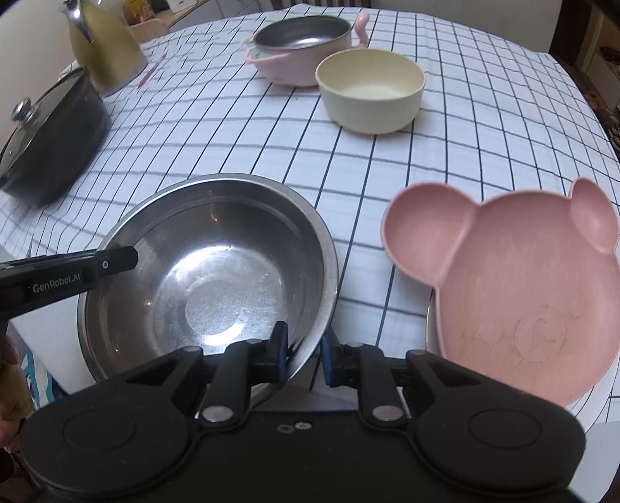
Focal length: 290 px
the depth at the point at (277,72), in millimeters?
Approx. 296mm.
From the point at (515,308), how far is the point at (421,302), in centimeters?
Approx. 7.8cm.
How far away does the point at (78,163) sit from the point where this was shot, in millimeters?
Approx. 350mm.
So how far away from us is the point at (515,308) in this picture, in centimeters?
Approx. 17.4cm.
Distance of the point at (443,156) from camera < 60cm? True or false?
True.
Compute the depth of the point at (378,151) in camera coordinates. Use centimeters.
Approx. 27.4cm.
